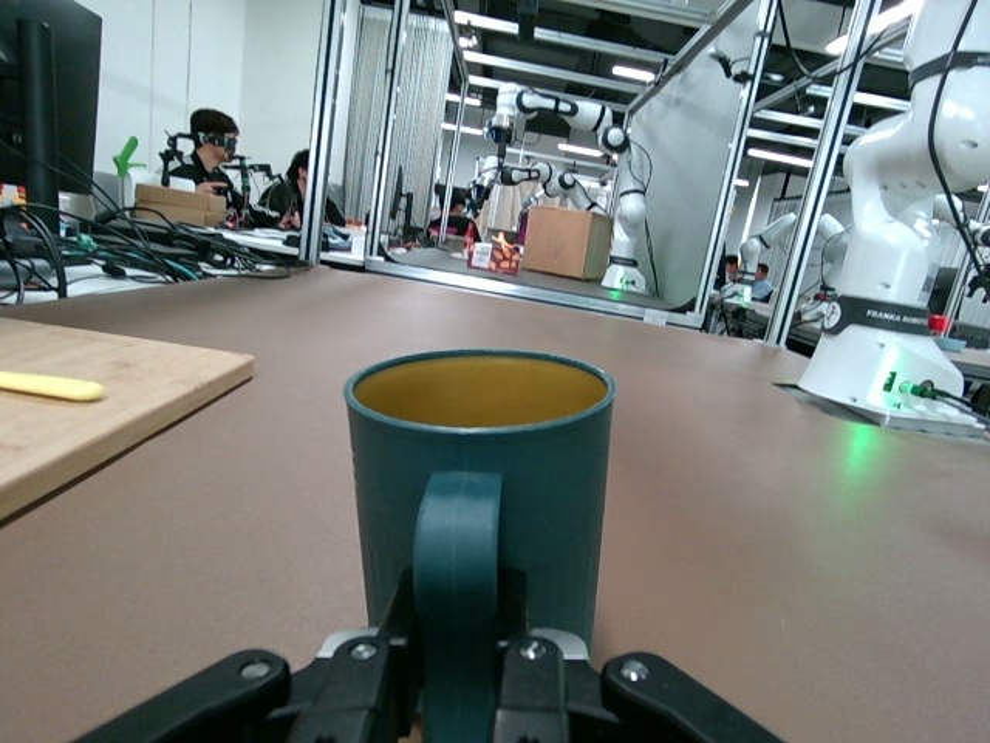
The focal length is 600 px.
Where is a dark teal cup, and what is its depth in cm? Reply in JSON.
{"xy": [480, 448], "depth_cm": 13.5}
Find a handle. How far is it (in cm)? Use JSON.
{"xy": [455, 550], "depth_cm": 11.9}
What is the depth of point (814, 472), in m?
0.496
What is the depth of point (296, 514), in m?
0.288
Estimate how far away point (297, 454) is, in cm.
35.9
